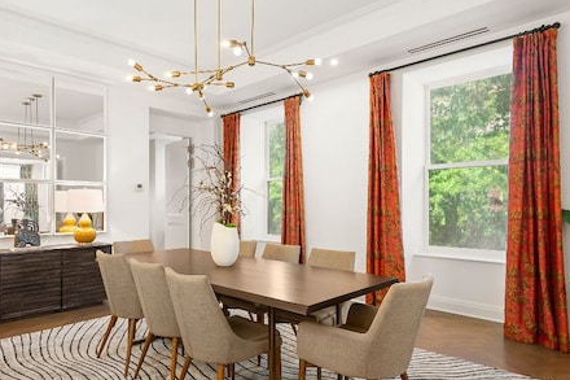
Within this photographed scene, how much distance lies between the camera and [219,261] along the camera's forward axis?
3017 mm

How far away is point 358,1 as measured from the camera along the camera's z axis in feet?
13.1

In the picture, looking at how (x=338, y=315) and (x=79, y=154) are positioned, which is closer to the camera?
(x=338, y=315)

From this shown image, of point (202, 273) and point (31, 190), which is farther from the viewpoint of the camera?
point (31, 190)

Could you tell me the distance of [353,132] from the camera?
5.13 meters

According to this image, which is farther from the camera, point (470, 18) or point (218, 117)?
point (218, 117)

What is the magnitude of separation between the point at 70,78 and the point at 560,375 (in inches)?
225

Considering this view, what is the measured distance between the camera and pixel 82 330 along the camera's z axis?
3.71 m

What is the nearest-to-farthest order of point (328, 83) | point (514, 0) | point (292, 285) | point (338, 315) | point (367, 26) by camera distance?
1. point (292, 285)
2. point (338, 315)
3. point (514, 0)
4. point (367, 26)
5. point (328, 83)

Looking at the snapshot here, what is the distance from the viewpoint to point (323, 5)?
4.05 meters

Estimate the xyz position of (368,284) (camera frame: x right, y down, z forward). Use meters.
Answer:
(0.49, 0.57, 2.42)

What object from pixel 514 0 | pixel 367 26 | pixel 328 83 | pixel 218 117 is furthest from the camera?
pixel 218 117

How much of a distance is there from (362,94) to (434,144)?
1055 millimetres

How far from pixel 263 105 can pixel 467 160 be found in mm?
2920

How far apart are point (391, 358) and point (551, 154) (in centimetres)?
264

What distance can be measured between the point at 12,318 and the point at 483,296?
16.0ft

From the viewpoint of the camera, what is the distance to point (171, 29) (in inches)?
174

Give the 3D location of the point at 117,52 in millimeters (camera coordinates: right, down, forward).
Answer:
(-2037, -1654, 4802)

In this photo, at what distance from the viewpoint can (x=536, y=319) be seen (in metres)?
3.60

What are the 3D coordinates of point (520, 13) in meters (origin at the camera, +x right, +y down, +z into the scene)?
(2.00, -1.50, 3.68)

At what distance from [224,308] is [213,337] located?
3.94ft

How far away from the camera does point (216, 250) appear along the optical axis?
3028 millimetres

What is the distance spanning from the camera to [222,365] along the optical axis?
6.92ft
